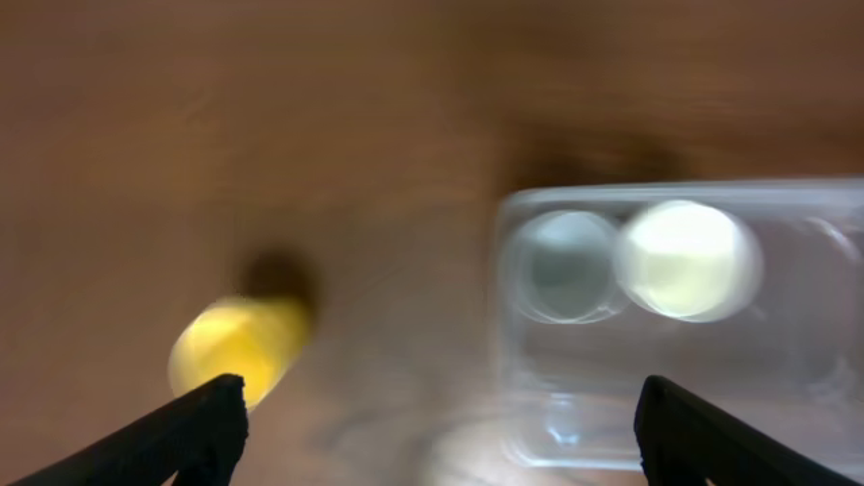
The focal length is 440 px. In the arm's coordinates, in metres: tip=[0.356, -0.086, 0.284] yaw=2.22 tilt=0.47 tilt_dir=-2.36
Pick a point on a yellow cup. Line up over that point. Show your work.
Yellow cup: pixel (245, 339)
Going straight down, the gripper lands at: (455, 285)
Error right in the picture ≈ -0.152 m
Error up in the picture ≈ -0.037 m
Picture right, in the arm's axes = (cos(yaw), sin(yaw)) = (cos(2.22), sin(2.22)) = (-0.605, 0.797)
Picture up, in the arm's axes = (-sin(yaw), cos(yaw)) = (-0.797, -0.605)
Move = error right · picture right + error up · picture up = -0.152 · (-0.605, 0.797) + (-0.037) · (-0.797, -0.605) = (0.121, -0.099) m
Goal = tip + move = (0.356, -0.086) + (0.121, -0.099) = (0.477, -0.185) m
Distance to move = √(0.121² + (-0.099)²) = 0.156 m
Lined up before moving (within 0.02 m)? 0.156 ≥ 0.02, so no
